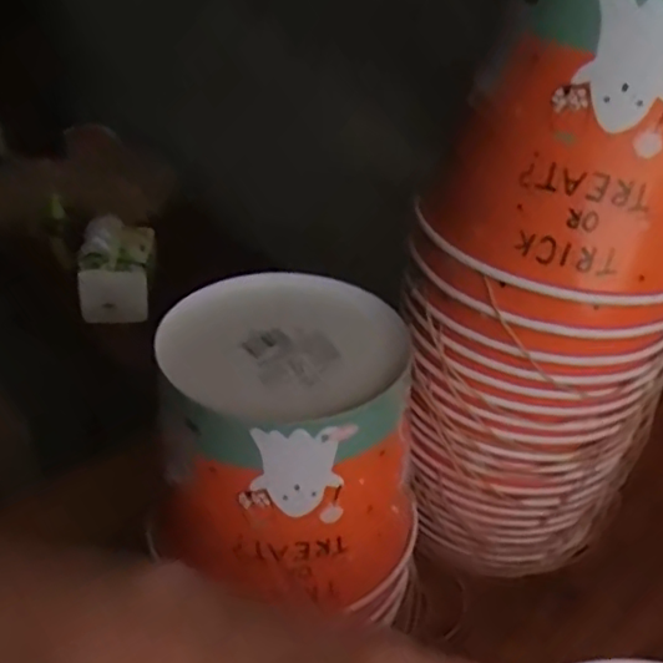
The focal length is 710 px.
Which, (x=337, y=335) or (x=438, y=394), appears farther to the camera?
(x=438, y=394)

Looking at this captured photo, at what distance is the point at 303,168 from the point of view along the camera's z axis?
1.27 m

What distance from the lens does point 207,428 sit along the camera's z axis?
324 millimetres

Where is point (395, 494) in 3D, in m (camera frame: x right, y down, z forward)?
(0.035, 0.088, 0.382)

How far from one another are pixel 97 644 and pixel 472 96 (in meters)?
0.29

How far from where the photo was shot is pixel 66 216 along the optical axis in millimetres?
1082

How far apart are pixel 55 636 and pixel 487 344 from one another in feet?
0.82

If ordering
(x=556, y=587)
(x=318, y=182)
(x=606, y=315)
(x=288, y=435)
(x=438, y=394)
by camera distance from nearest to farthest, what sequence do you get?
(x=288, y=435), (x=606, y=315), (x=438, y=394), (x=556, y=587), (x=318, y=182)

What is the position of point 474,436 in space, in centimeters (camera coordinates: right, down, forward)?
(8.5, 6.3, 42.4)

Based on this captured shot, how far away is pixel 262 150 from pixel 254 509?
0.93 meters

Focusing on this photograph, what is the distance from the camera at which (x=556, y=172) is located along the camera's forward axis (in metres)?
0.34

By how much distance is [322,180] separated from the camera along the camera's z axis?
1334mm

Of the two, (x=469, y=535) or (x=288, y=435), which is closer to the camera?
(x=288, y=435)

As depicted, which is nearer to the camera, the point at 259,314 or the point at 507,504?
the point at 259,314

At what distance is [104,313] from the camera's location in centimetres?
102.1

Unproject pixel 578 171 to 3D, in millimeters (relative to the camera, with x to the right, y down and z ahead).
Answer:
(113, -73, 333)

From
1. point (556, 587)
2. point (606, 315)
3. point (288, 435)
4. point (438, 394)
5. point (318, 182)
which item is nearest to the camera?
point (288, 435)

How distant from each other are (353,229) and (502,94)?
1146mm

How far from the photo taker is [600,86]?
0.32 meters

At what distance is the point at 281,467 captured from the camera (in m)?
0.33

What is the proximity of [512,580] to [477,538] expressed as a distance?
0.145ft

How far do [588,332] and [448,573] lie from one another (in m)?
0.20

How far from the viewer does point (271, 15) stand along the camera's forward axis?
3.355 feet
